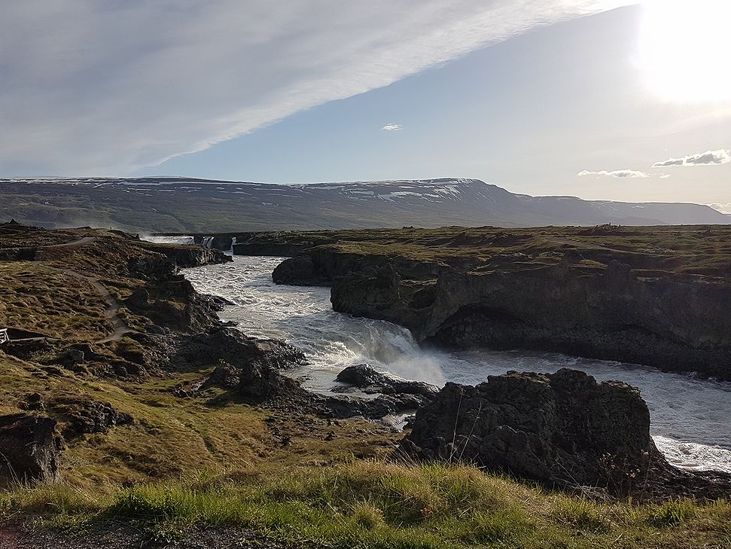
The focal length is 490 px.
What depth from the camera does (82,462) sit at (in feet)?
54.3

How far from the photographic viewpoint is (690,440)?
26999 mm

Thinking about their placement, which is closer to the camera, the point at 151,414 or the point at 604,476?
the point at 604,476

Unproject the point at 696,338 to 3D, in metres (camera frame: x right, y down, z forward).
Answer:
(27.43, 5.31, 40.86)

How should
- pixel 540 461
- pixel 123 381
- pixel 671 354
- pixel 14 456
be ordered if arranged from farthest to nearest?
pixel 671 354 > pixel 123 381 > pixel 540 461 > pixel 14 456

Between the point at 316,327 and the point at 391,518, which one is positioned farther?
the point at 316,327

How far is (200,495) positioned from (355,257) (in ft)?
227

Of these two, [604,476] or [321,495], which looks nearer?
[321,495]

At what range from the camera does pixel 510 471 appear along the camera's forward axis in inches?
585

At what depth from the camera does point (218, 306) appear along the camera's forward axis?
187 feet

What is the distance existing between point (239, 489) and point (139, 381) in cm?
2217

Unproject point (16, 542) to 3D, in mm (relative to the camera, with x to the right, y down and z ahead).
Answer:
(-5666, 4346, 7871)

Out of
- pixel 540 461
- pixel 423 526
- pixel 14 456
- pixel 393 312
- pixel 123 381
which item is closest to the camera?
pixel 423 526

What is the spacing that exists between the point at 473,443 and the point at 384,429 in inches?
409

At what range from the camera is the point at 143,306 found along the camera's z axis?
42.7m

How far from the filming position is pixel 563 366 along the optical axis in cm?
4281

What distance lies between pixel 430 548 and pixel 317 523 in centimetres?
199

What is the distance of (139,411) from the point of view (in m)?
22.5

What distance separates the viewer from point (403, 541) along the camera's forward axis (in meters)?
7.70

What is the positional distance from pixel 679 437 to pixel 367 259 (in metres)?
51.4

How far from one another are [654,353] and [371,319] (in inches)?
1037

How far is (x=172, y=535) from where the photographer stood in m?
7.92

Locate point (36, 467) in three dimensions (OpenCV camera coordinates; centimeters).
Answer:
(-900, 527, 1326)
